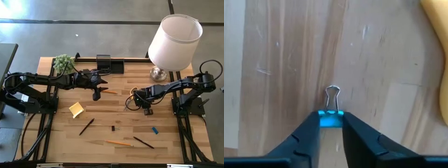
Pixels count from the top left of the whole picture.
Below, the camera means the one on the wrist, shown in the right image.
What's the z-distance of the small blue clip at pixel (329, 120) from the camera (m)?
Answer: I'd say 0.104 m.
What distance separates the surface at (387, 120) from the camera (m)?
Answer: Approximately 0.114 m.
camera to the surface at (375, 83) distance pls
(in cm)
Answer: It's about 10.8 cm away.
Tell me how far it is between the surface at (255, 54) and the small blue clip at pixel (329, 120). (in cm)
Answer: That's roughly 5.6 cm.
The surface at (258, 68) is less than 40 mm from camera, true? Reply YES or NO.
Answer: NO.
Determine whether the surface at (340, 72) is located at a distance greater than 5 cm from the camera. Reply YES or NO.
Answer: YES.
